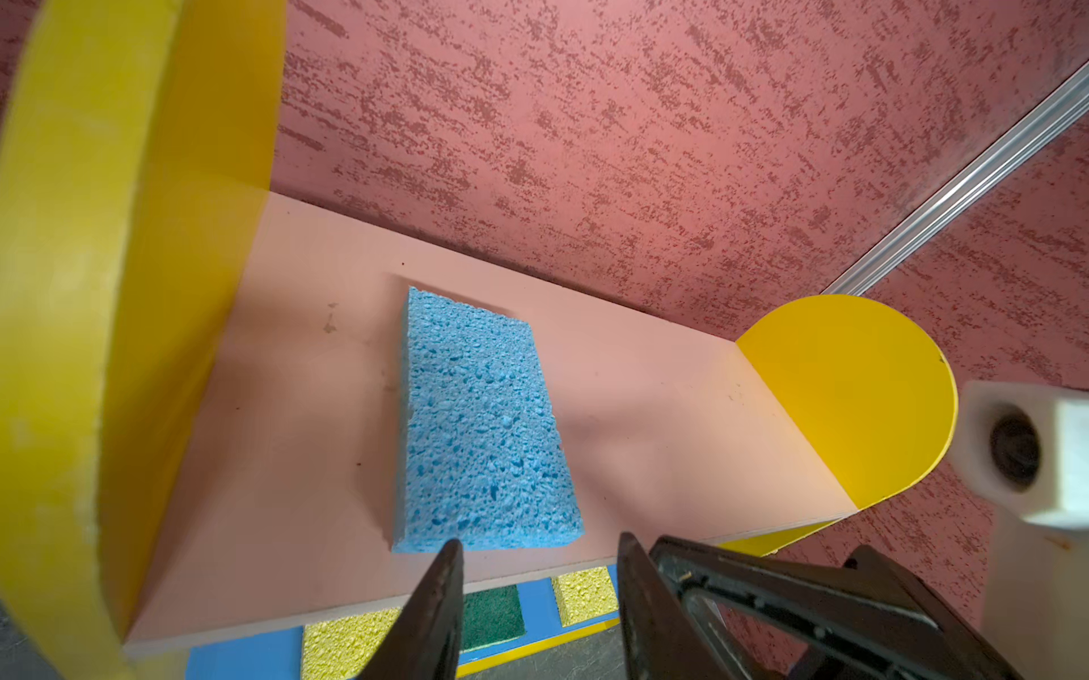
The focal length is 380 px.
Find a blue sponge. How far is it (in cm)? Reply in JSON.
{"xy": [485, 487], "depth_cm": 15.1}
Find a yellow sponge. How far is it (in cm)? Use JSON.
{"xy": [584, 589], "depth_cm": 43.9}
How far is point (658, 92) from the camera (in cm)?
36.6
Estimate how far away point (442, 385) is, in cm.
17.2
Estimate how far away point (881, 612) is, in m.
0.114
